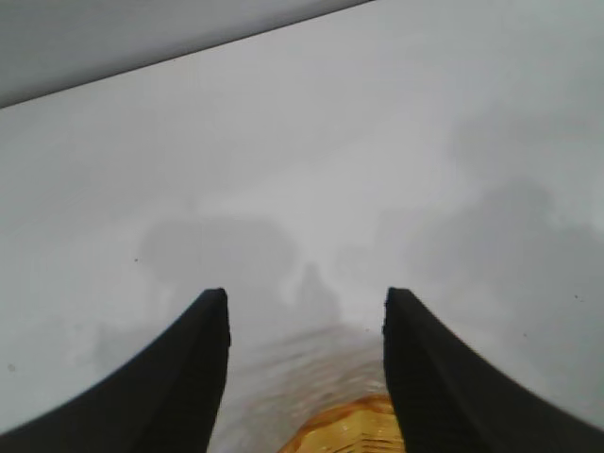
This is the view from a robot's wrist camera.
Give me the depth of the point at 2,394. -> Approximately 268 mm
What depth would a depth sensor at the camera report for the point at 435,153? -> Approximately 300 mm
How far back from the lens is the point at 159,239? -> Approximately 296 mm
the depth at the point at 144,220? -> Approximately 301 mm
